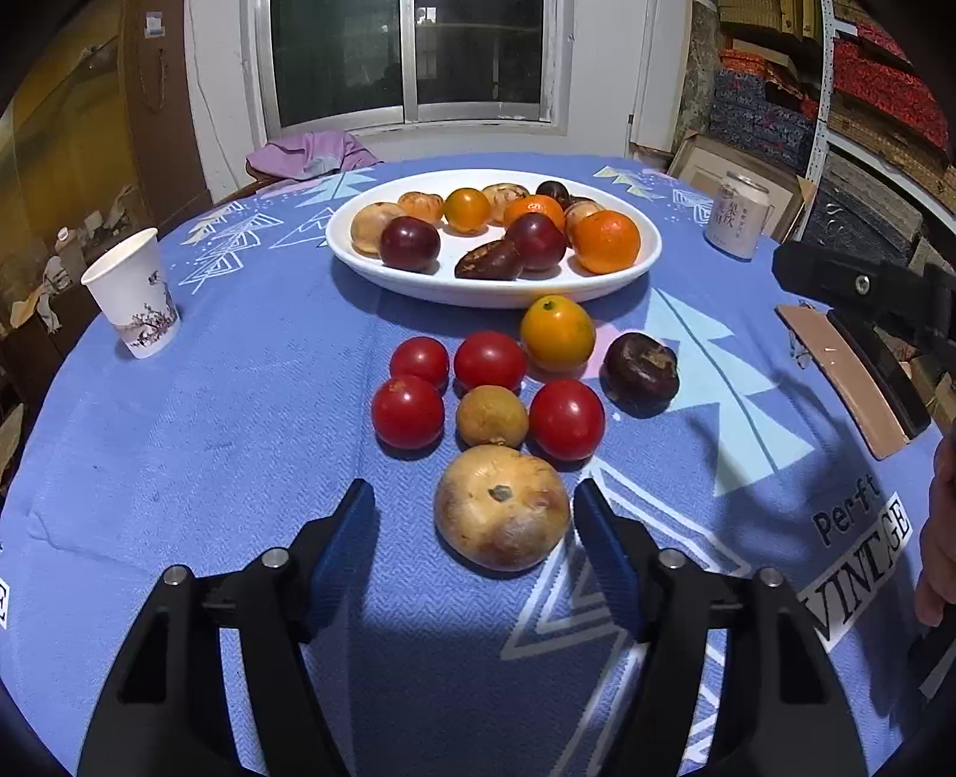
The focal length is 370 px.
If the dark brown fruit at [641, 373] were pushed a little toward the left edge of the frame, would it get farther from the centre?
no

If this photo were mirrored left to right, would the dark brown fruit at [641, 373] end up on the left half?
yes

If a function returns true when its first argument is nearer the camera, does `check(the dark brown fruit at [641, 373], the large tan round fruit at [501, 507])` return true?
no

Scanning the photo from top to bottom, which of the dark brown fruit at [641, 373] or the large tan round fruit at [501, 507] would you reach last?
the large tan round fruit

